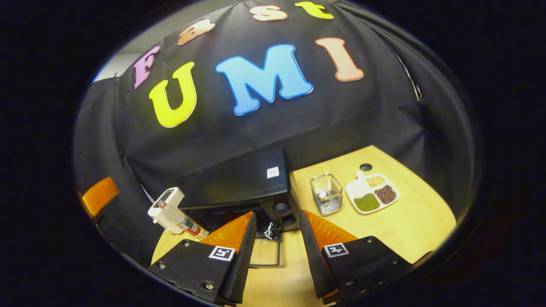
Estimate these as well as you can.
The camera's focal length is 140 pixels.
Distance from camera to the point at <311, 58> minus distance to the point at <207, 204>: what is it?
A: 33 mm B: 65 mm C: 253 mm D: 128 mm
D
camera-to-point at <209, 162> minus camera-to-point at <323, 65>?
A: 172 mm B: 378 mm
A
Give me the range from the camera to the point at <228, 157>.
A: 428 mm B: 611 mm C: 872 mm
B
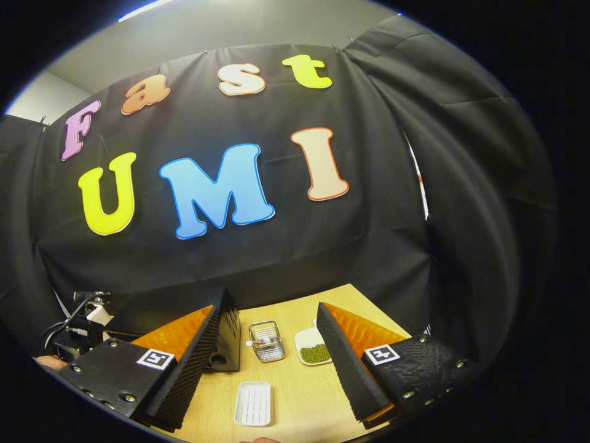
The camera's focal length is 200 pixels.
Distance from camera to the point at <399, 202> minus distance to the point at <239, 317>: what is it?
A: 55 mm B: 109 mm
B
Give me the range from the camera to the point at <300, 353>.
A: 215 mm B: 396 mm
B
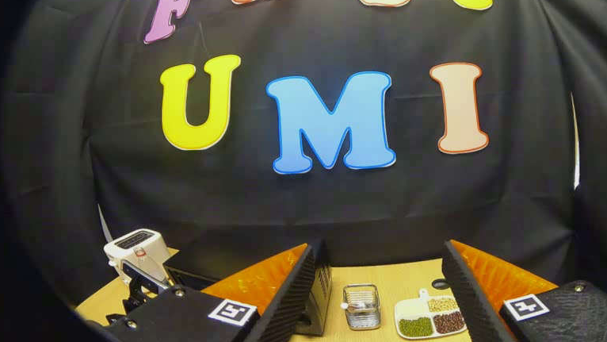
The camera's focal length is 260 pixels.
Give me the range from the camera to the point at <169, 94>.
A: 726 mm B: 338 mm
A
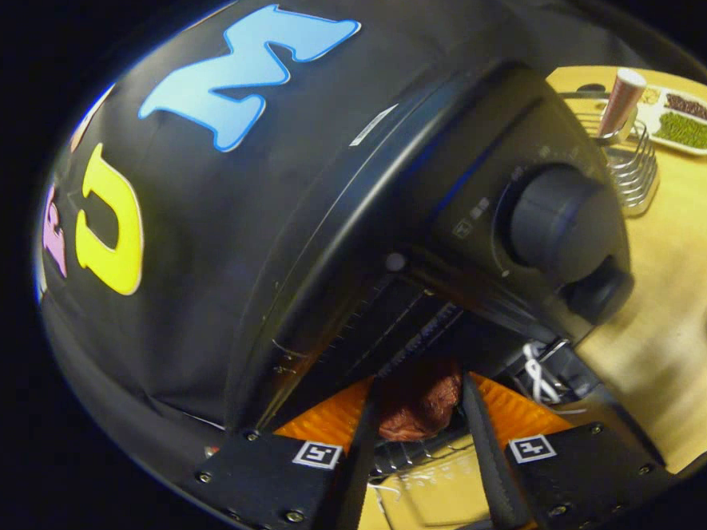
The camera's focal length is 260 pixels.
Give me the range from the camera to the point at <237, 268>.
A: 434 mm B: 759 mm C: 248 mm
A
